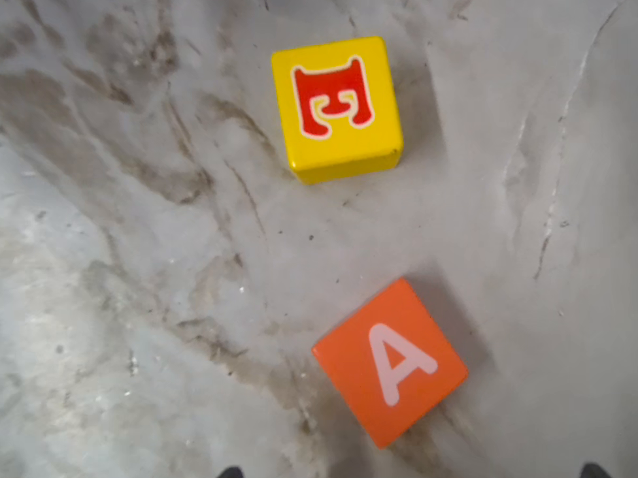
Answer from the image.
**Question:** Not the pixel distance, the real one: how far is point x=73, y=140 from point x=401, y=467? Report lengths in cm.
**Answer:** 12.3

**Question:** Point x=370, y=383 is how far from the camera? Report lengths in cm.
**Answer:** 10.9

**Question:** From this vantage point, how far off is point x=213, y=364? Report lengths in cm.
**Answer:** 12.9

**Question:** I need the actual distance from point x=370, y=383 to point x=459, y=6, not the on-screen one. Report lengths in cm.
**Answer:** 10.6

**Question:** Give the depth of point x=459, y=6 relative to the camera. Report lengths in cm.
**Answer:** 12.8

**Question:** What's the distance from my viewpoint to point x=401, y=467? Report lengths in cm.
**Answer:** 12.1

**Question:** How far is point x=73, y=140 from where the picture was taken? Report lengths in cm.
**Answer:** 13.7

